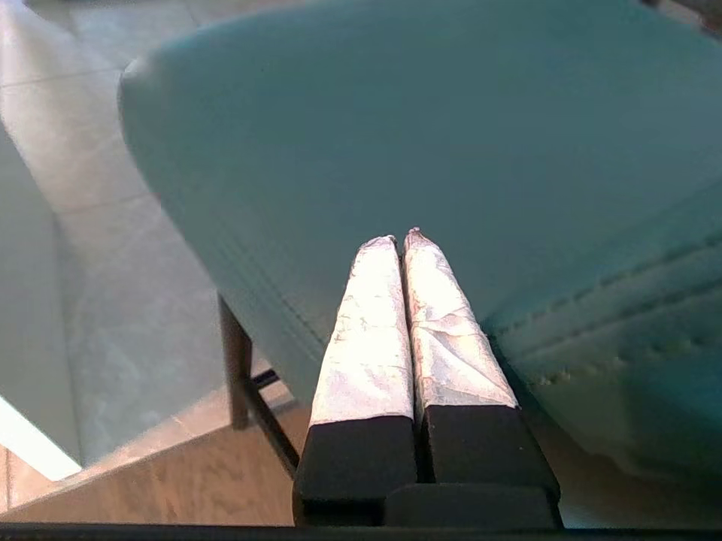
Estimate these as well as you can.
**Need depth of the spot at pixel (74, 270) from the camera. (in millimetres)**
The camera is 996 mm from the spot at pixel (74, 270).

**I'm checking: the spot at pixel (219, 459) further than 1000 mm from the camera?**
no

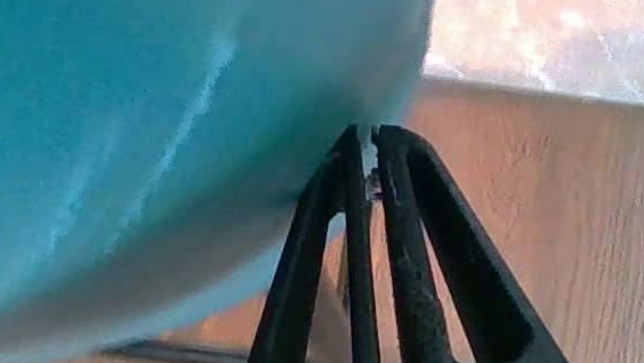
**Need depth of the spot at pixel (469, 98) from the camera. (in millimetres)**
The camera is 851 mm from the spot at pixel (469, 98).

**I'm checking: the spot at pixel (601, 327) further than 2000 mm from the camera?**
no

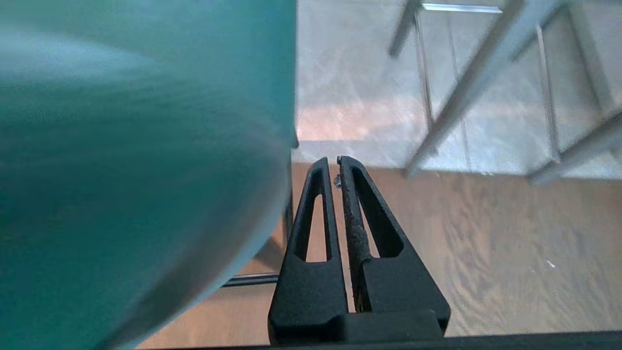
**Need depth of the spot at pixel (312, 132) from the camera. (in millimetres)**
The camera is 915 mm from the spot at pixel (312, 132).

**I'm checking: the spot at pixel (257, 325) further than 2000 mm from the camera?**
no

